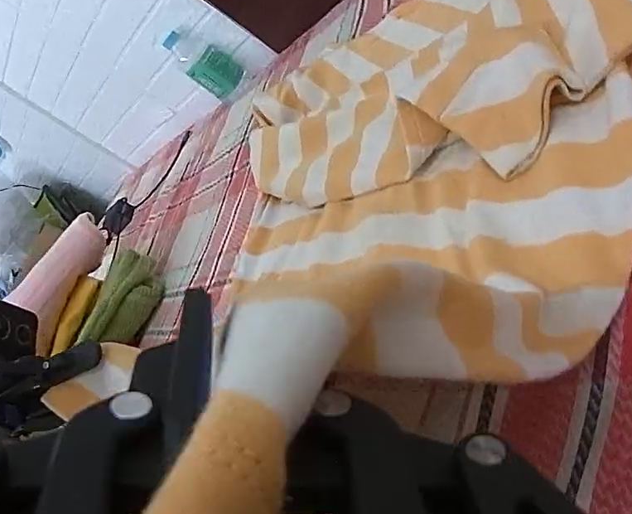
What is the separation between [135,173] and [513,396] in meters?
1.129

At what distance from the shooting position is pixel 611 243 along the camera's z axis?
18.1cm

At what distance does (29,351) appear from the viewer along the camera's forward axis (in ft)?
1.211

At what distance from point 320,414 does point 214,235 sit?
478mm

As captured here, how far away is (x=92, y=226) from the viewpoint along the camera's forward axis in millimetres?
634

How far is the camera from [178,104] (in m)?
0.927

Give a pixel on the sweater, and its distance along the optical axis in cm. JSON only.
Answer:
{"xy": [454, 188], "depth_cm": 26.9}

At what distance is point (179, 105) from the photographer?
933 millimetres

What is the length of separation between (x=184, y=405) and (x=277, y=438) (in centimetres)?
2.0

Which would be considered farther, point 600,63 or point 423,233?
point 423,233

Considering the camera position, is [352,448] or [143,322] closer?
[352,448]

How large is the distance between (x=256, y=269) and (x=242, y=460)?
1.154 ft

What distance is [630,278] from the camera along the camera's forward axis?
0.168 meters

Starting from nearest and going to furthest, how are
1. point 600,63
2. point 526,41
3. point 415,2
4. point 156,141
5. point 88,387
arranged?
point 600,63
point 526,41
point 88,387
point 415,2
point 156,141

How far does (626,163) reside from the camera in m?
0.186

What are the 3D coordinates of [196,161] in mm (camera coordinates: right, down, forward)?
(-185, -148, 769)

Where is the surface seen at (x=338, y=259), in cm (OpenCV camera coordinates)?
(1.4, 0.2, 32.3)

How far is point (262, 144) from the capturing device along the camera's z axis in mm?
459
